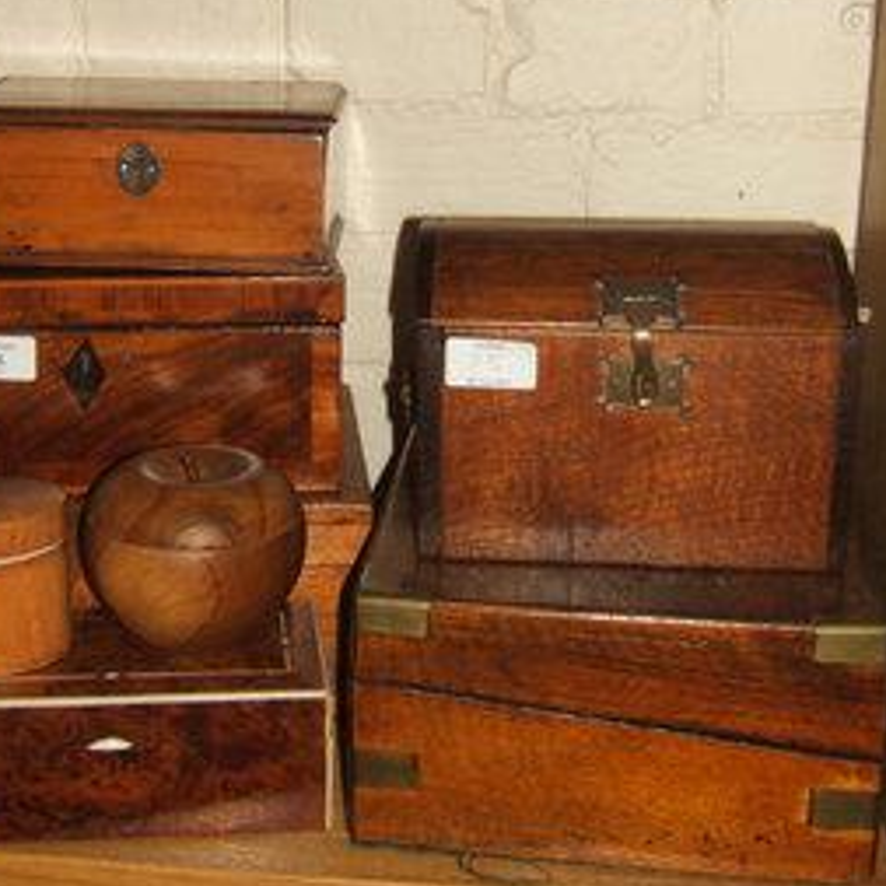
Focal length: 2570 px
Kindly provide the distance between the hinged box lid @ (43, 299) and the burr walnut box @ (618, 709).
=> 37cm
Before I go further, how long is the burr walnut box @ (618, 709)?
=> 26cm
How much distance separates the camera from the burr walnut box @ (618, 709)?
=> 125cm
